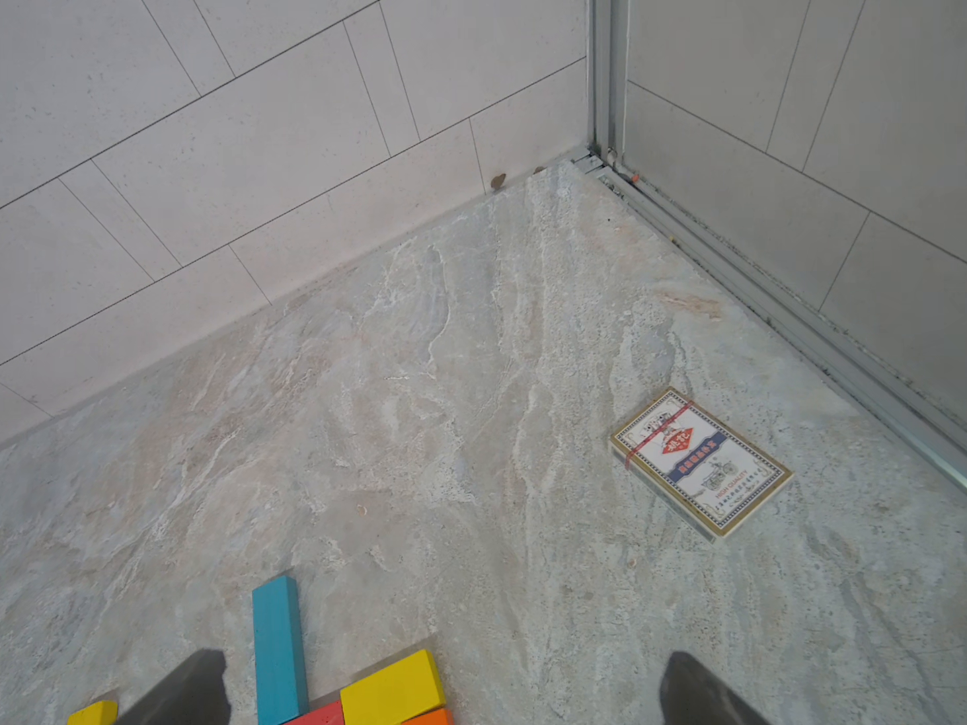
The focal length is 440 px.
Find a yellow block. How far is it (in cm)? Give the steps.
Location: (402, 691)
Edges: (344, 721), (437, 675)
Size in the image = √((437 − 344)² + (721 − 675)²) = 104 px
Actual size ≈ 6.4 cm
Distance = focal length × actual size / size in the image = 440 × 6.4 / 104 = 27.1 cm
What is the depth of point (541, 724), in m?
0.254
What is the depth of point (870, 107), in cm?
26.0
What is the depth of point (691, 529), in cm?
28.2
